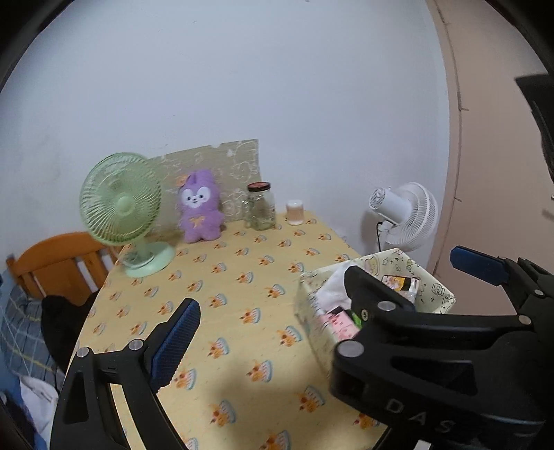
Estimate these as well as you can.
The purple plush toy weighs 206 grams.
Query: If I'm looking through this camera, how far away is the point at 334,289 (centimeters)? Answer in JSON.
Result: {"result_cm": 30.7}
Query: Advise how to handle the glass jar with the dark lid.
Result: Grip its sides gently and keep it upright.
Query: What's the camera's distance to the white floor fan at 405,216 (centimeters)? Answer in JSON.
Result: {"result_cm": 71.4}
Query: How far from the purple plush toy at 200,208 is the green desk fan at 121,208 (centimeters)? Answer in JSON.
Result: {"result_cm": 26.2}
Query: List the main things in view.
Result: There is a green fan, a purple plush toy, a lidded glass jar, a small cup, a white fan-like device, a patterned open box with items in it, and a wooden chair.
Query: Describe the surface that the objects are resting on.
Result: The objects are on a table with a pale yellow covering that has a repeating orange and blue pattern.
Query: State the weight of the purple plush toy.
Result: The purple plush toy weighs 206 grams.
Query: Next: depth of the small cup at 295,211 minus depth of point 144,188. Measure in centimeters. Answer in JSON.
Result: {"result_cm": 26.9}
